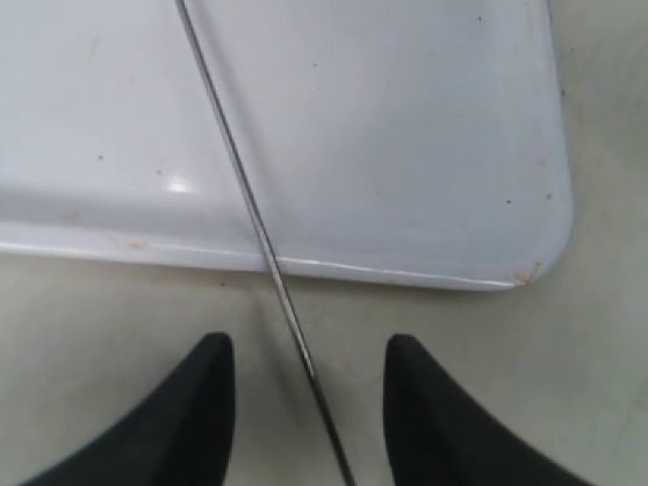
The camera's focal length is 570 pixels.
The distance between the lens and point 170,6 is 15.5 cm.
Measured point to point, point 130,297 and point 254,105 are 6.1 cm apart.
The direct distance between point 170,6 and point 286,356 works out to 10.0 cm.
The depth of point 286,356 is 14.2 cm.
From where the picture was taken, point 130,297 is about 13.4 cm away.
